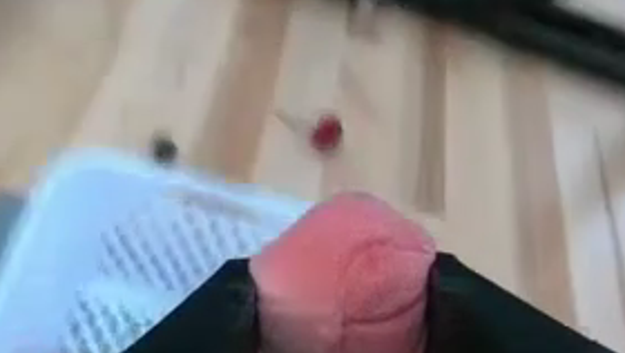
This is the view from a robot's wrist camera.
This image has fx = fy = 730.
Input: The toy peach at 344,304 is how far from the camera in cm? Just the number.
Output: 9.8
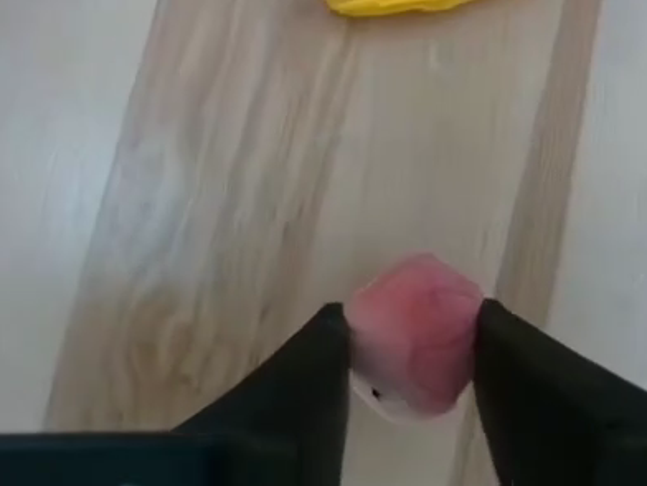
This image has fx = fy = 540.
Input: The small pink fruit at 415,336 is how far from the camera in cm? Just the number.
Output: 9.7
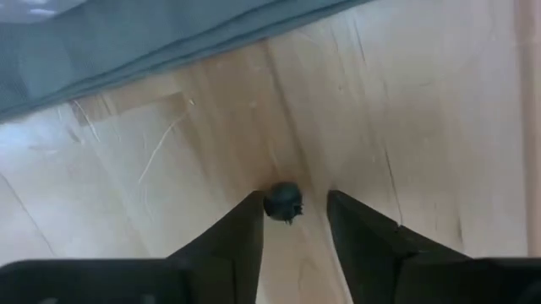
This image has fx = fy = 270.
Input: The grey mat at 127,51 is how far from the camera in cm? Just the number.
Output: 8.6
